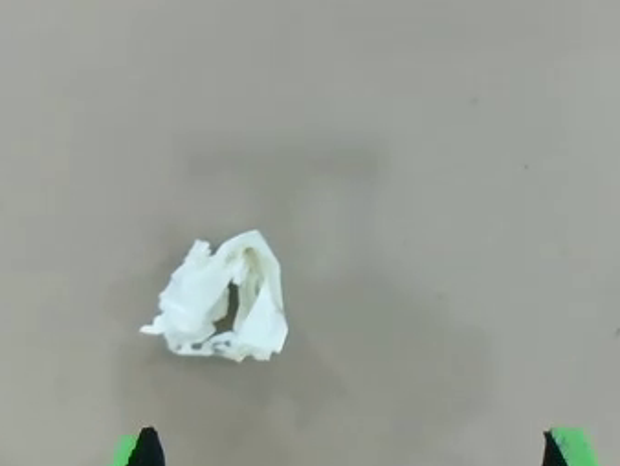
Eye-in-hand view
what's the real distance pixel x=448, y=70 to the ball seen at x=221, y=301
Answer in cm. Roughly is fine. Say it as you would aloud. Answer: fourteen centimetres
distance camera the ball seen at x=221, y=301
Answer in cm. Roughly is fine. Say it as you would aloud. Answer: twenty-five centimetres
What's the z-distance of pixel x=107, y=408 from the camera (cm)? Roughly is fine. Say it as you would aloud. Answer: twenty-seven centimetres
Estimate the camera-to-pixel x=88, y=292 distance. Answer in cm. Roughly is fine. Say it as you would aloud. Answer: twenty-seven centimetres
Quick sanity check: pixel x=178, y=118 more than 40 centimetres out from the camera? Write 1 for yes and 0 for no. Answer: 0
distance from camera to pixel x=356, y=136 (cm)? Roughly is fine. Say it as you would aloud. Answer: twenty-eight centimetres
